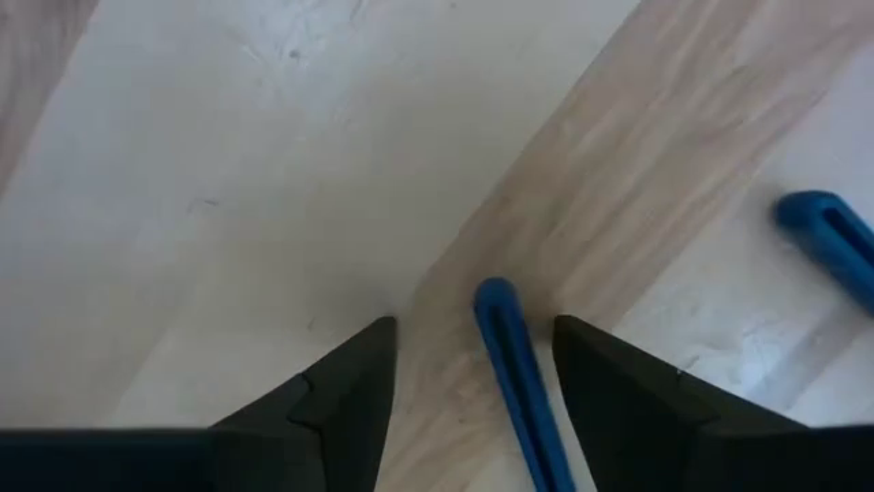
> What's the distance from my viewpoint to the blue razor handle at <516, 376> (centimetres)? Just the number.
11
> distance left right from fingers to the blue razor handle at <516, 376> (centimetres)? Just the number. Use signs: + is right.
+1
